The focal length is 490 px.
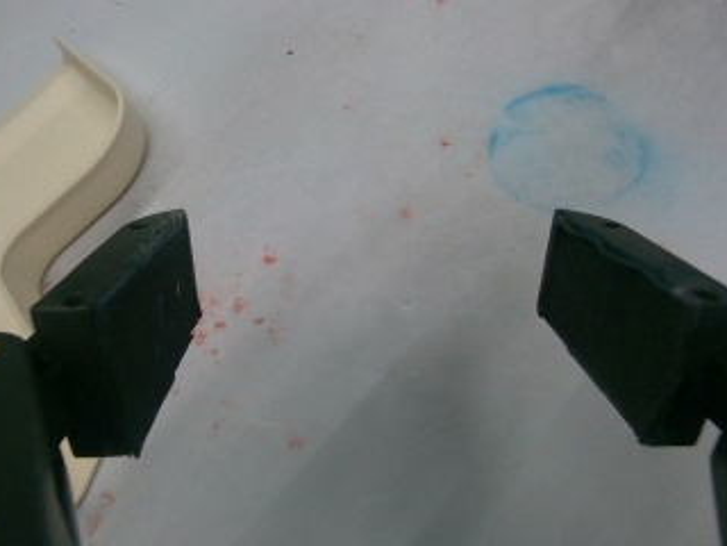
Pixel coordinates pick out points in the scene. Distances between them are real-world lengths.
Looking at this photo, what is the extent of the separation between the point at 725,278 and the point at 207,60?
0.670 ft

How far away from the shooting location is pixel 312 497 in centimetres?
12.4

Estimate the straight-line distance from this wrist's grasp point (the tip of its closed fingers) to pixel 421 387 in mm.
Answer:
44

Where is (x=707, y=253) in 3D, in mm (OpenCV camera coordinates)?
(88, -5, 130)

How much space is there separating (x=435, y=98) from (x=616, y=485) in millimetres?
129

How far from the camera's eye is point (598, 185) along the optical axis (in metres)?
0.145

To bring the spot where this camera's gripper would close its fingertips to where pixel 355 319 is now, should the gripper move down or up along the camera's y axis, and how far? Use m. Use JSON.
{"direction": "down", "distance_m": 0.018}

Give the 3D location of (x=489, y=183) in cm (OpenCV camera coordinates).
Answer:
(3.9, -2.8, 15.4)

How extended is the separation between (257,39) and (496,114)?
112mm

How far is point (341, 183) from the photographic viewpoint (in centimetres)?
16.6

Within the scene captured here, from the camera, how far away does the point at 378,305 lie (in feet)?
0.471

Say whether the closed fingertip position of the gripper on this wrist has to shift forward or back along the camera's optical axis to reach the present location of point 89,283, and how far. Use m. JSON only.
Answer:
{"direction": "back", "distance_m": 0.031}

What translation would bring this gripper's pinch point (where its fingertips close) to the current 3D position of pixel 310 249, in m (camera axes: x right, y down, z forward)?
(-0.017, -0.003, 0.050)

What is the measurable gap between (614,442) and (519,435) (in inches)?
0.82

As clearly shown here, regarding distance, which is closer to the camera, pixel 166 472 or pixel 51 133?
pixel 166 472

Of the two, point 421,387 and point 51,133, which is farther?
point 51,133

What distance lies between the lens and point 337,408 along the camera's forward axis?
133 millimetres

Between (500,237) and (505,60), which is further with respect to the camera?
(505,60)

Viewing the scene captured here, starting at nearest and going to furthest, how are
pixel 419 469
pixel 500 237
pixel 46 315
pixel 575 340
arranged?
pixel 46 315 → pixel 575 340 → pixel 419 469 → pixel 500 237

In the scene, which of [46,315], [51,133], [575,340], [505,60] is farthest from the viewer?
[51,133]

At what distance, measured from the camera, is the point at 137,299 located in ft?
0.267

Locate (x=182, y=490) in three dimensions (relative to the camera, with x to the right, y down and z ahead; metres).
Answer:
(-0.049, 0.059, 0.132)

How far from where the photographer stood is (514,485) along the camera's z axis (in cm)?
11.6

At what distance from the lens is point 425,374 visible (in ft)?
0.432

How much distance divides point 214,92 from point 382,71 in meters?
0.071

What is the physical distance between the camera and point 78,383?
7.3 centimetres
